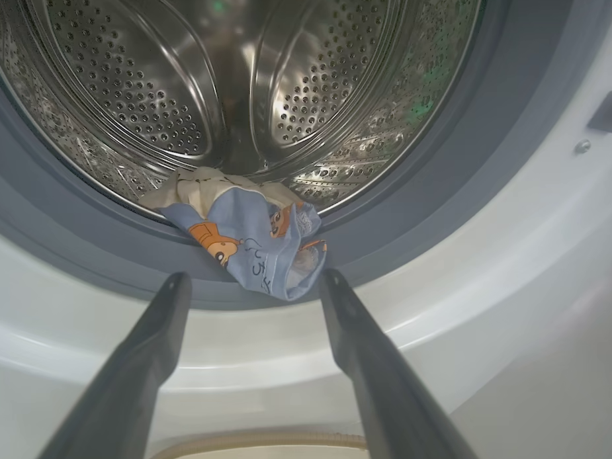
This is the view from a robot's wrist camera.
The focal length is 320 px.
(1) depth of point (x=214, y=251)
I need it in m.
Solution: Maybe 0.219 meters.
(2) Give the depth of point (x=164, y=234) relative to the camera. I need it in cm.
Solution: Approximately 23.7 centimeters.
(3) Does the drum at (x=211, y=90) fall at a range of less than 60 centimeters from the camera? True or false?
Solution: True
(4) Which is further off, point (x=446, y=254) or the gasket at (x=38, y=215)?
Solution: That would be point (x=446, y=254).
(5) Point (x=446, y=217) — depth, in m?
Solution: Roughly 0.225 meters.
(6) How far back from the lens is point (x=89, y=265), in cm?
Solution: About 17.8 centimeters.
